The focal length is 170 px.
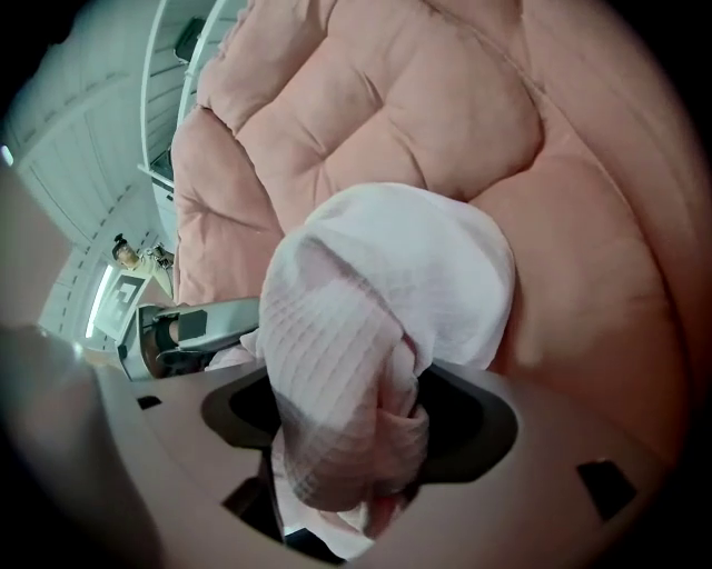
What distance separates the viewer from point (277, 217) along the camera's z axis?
257mm

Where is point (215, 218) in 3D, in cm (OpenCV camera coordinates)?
(-22.8, -10.0, 22.1)

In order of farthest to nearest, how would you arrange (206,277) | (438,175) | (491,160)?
(206,277), (438,175), (491,160)

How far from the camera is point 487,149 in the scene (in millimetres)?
91

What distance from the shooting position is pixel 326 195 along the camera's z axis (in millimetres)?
207

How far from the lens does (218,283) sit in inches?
8.07

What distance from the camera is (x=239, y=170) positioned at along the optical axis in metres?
0.22

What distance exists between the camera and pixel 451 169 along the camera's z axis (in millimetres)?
121

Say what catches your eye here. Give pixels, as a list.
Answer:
- waffle-weave cloth (389, 266)

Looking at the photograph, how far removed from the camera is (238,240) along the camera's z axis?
0.23 meters

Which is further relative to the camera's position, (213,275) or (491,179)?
(213,275)

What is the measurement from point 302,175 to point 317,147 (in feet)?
0.14

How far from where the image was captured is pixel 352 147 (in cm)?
17.7

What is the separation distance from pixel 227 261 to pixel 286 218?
11.1 cm

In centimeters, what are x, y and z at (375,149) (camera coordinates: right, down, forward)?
(2.4, -14.3, 15.8)

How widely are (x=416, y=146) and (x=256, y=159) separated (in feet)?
0.80

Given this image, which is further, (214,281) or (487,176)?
(214,281)

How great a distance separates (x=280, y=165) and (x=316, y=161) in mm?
55
